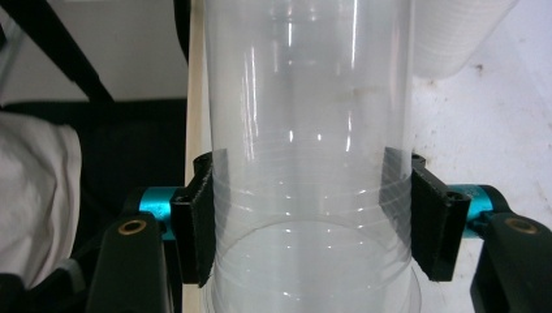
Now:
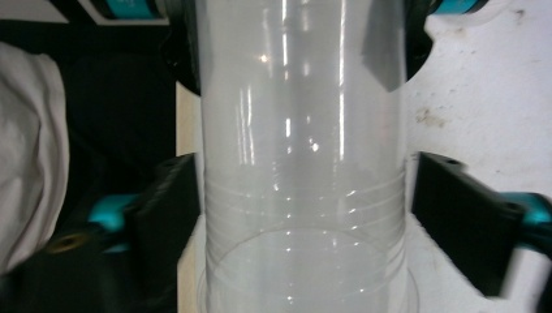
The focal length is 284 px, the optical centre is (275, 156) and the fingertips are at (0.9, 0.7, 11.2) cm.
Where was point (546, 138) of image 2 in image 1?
[526, 169]
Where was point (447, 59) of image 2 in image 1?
[424, 106]
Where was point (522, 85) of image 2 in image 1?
[494, 124]
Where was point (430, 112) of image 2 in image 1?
[416, 151]
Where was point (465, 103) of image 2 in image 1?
[446, 142]
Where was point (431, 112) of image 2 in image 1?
[417, 151]
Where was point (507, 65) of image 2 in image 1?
[477, 109]
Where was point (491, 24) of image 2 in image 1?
[456, 77]
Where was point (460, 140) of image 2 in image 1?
[448, 174]
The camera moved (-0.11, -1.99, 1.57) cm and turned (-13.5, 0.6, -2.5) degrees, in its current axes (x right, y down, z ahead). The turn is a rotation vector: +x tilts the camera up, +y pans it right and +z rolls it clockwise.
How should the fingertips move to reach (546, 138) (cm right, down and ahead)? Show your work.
Same point in image 1: (526, 169)
Lens distortion: small
With the camera's turn undone = (526, 169) rotated by (13.5, -0.6, 2.5) degrees = (525, 113)
Shift in y = 113 - 138 = -25 px
Pixels from centre = 113 - 156 = -43 px
Depth = (focal length · move down - pixels from centre · move ahead) / shift = (284 · (-1.99) - (-43) · 1.57) / (-25) = (-565.16 - (-67.51)) / (-25) = -497.65 / (-25) = 19.9 cm
Right of the camera = (x - centre x) · depth / focal length = (546 - 275) · 19.9 / 284 = 19.0 cm
Down from the camera = (y - centre y) · depth / focal length = (138 - 156) · 19.9 / 284 = -1.3 cm
Offset = (right, down, depth) - fingertips = (19.0, -1.3, 19.9) - (0.9, 0.7, 11.2) = (18.1, -2.0, 8.7) cm
Between the fingers? no
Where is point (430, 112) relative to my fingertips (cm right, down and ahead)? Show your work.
Same point in image 1: (416, 151)
Lens distortion: small
With the camera's turn undone = (416, 151) rotated by (13.5, -0.6, 2.5) degrees = (418, 89)
Shift in y = 89 - 112 = -23 px
Pixels from centre = 89 - 156 = -67 px
Depth = (focal length · move down - pixels from centre · move ahead) / shift = (284 · (-1.99) - (-67) · 1.57) / (-23) = (-565.16 - (-105.19)) / (-23) = -459.97 / (-23) = 20.0 cm
Right of the camera = (x - centre x) · depth / focal length = (430 - 275) · 20.0 / 284 = 10.9 cm
Down from the camera = (y - centre y) · depth / focal length = (112 - 156) · 20.0 / 284 = -3.1 cm
Offset = (right, down, depth) - fingertips = (10.9, -3.1, 20.0) - (0.9, 0.7, 11.2) = (10.0, -3.8, 8.8) cm
Between the fingers? no
